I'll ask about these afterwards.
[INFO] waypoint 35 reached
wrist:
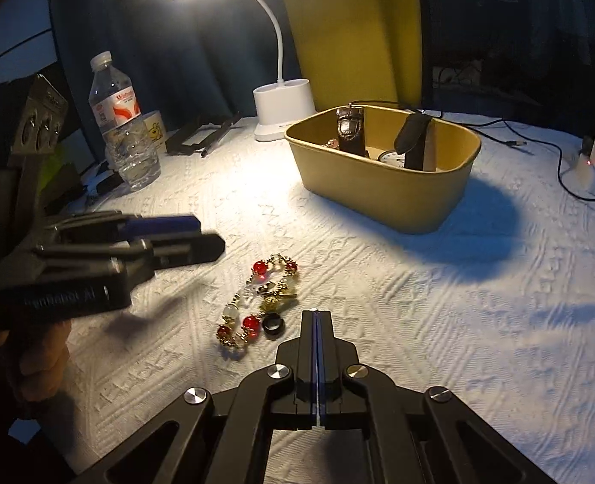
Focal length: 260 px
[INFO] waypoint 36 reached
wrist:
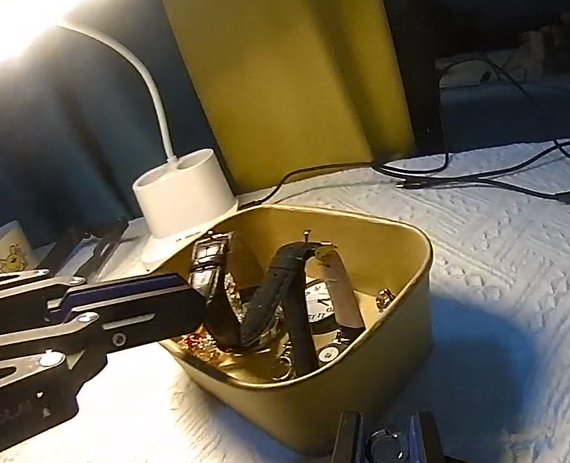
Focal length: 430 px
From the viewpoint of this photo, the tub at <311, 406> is 14.8 centimetres away.
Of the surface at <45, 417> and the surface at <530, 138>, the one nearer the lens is the surface at <45, 417>.
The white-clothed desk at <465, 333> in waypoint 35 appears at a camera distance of 11.7 centimetres.
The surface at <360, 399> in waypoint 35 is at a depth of 6.7 centimetres.
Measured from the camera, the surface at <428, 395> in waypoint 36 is 17.7 centimetres away.
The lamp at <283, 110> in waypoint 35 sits 37.6 centimetres from the camera.
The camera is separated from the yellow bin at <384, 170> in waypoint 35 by 15.4 centimetres.
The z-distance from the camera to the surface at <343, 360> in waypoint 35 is 8.5 centimetres.
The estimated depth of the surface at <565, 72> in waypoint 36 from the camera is 34.3 centimetres.
